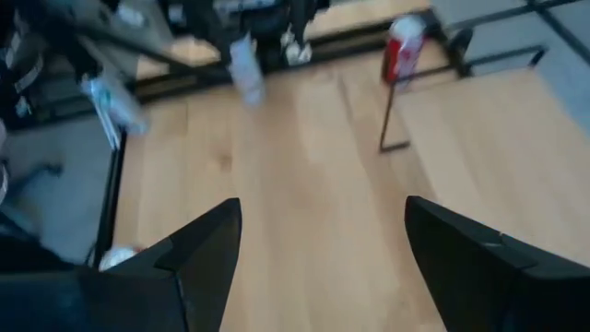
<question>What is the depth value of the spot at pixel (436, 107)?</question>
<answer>0.404 m</answer>
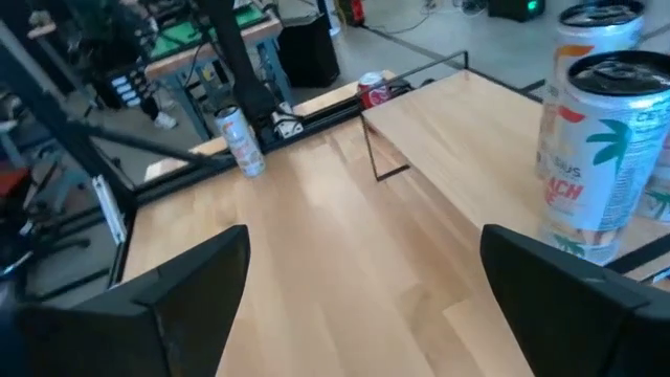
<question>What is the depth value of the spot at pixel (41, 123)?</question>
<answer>0.640 m</answer>
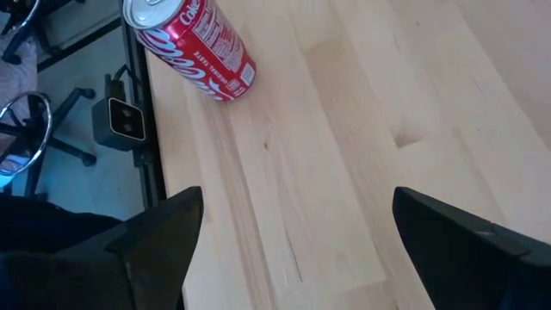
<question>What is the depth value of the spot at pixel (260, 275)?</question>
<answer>0.253 m</answer>
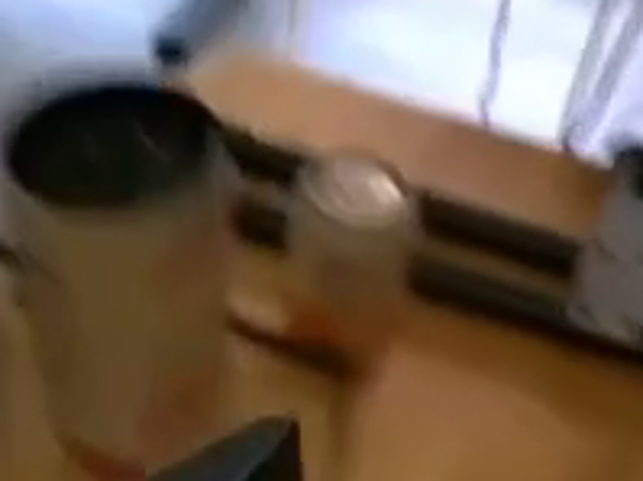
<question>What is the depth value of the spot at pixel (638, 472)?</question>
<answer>0.565 m</answer>
